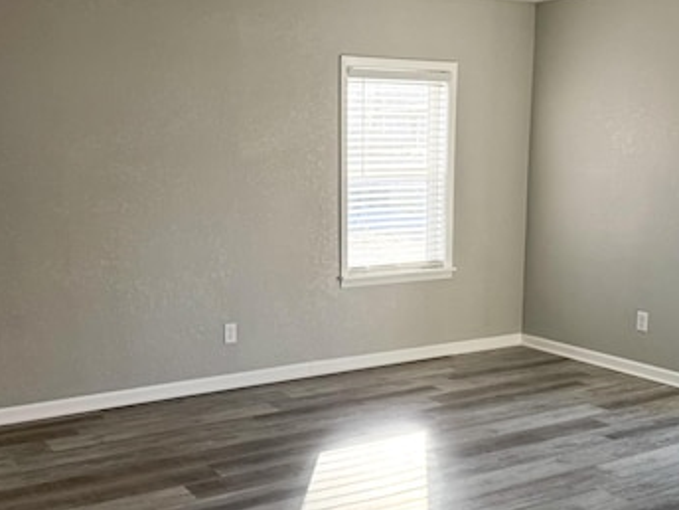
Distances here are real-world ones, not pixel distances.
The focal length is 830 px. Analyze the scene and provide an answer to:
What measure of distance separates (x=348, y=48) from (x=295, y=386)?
86.8 inches

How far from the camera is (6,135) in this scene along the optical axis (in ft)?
14.4

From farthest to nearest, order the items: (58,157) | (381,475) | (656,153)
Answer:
1. (656,153)
2. (58,157)
3. (381,475)

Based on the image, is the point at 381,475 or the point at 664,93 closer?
the point at 381,475

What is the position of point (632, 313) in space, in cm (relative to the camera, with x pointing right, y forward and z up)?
(199, 563, -40)

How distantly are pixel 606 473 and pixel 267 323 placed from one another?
7.66ft

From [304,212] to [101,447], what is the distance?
1.99 metres

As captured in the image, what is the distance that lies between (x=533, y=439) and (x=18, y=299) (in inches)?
112

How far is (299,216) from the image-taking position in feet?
17.6

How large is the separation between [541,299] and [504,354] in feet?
1.76

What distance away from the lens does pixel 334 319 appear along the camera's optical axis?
5.58 meters

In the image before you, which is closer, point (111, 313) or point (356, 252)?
point (111, 313)

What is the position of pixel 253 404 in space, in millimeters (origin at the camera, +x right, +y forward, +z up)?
(-511, 4905, -889)

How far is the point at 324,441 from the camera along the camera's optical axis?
4.26 m

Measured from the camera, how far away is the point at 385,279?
576 centimetres

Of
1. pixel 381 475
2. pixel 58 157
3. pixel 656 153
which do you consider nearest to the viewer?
pixel 381 475

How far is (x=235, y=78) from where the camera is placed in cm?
504

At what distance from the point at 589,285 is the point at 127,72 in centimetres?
345

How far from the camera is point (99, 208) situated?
4689 mm

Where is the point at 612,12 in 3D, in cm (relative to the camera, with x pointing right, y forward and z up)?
(183, 564, 161)

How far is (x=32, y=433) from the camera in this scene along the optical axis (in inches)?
172

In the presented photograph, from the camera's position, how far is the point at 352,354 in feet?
18.7
